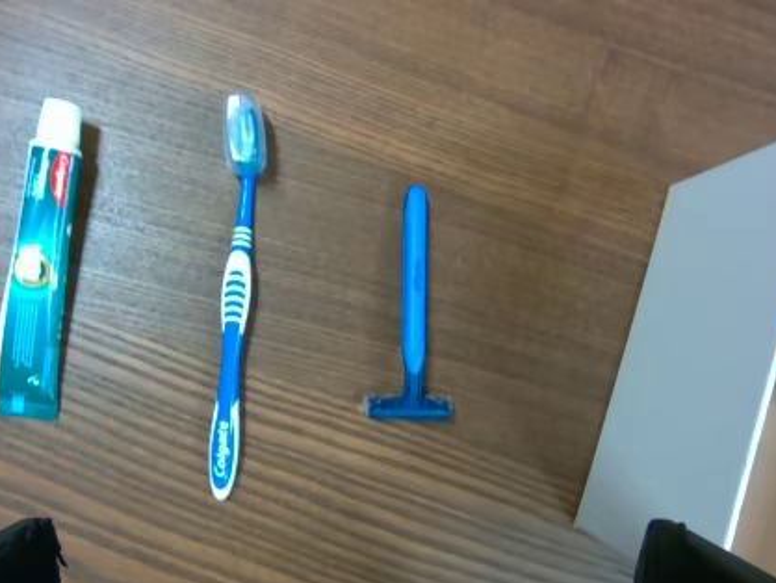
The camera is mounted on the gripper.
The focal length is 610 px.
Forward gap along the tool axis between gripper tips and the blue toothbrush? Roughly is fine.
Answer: 19 centimeters
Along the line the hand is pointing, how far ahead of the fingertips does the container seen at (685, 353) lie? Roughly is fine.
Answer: 16 centimeters
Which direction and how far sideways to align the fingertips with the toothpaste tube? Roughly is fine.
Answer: Left by 14 centimeters
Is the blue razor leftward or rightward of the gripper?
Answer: Right
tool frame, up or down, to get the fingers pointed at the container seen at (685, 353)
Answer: Down
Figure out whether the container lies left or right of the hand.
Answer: Right
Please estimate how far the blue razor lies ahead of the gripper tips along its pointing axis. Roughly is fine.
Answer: 20 centimeters
